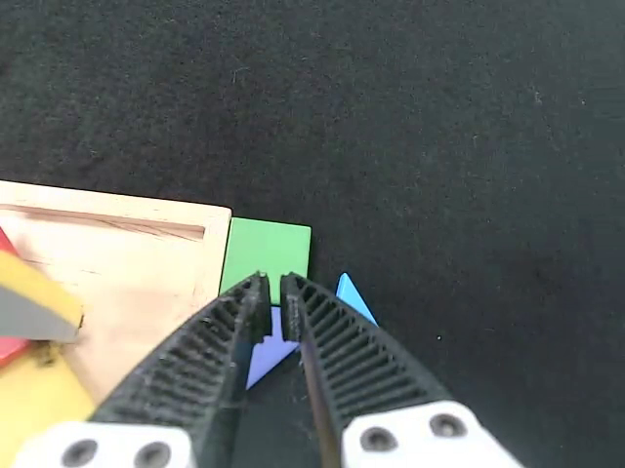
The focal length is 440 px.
Query: In this picture, how far from the camera is the green square at column 265, row 253? Reply in plain English.
Result: About 18.7 cm from the camera.
Query: For this photo, is the spot at column 456, row 268 or the spot at column 111, row 450 closer to the camera? Reply in plain English.
Result: Going with the spot at column 111, row 450.
Query: how far away is the spot at column 409, row 345 from the camera in this shot
Reply in plain English.
Result: Looks like 19.1 cm.
Query: Depth estimate for the spot at column 153, row 140, please. Reply in plain English.
Result: I'd say 20.6 cm.
Query: depth from camera for the spot at column 529, row 361
Reply in plain English.
Result: 19.5 cm from the camera.
Query: I need the actual distance from the spot at column 449, row 169 to the green square at column 265, row 253, not the on-screen one. Reply in plain English.
Result: I get 10.4 cm.
Query: Report the point-to-point distance between the spot at column 456, row 268 and the spot at column 153, row 140. Reply in plain English.
Result: I get 15.2 cm.
